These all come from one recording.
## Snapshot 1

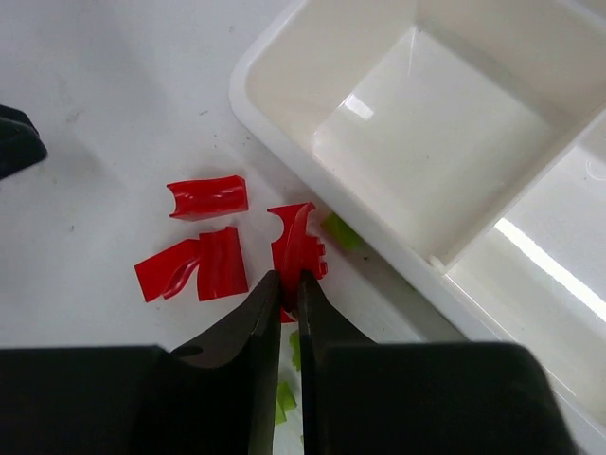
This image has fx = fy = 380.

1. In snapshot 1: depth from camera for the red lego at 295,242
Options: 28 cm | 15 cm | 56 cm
15 cm
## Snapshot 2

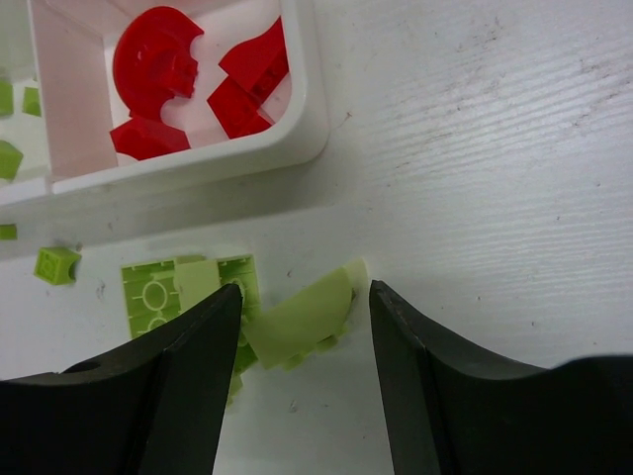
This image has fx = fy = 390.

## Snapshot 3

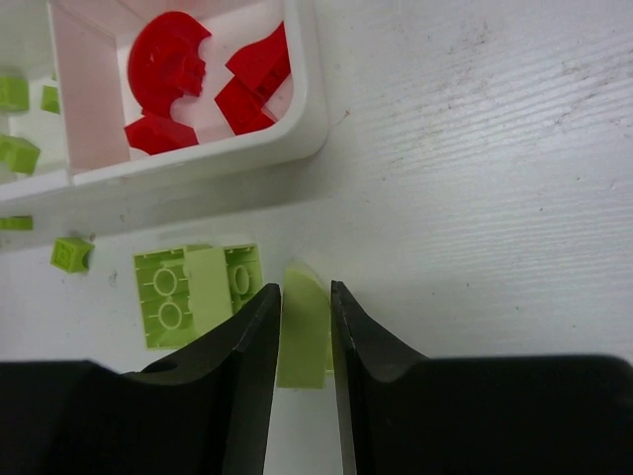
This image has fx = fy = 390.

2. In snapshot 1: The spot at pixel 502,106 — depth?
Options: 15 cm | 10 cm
15 cm
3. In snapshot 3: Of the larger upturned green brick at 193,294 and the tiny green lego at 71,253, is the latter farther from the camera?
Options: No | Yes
Yes
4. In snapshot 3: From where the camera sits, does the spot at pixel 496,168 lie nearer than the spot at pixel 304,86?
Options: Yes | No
No
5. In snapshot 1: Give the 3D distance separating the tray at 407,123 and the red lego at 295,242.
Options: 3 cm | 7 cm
7 cm
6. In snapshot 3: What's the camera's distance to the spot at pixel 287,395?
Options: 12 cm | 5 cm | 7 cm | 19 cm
19 cm
